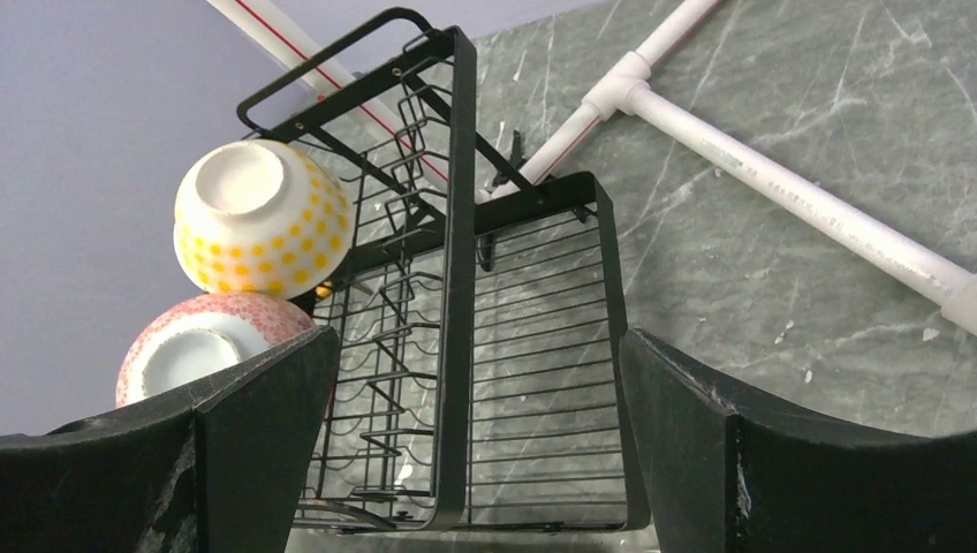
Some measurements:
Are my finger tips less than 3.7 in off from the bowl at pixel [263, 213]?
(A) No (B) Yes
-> A
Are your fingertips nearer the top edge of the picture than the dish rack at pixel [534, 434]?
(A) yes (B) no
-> A
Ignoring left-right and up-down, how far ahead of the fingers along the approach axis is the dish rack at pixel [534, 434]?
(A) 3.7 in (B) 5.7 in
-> A
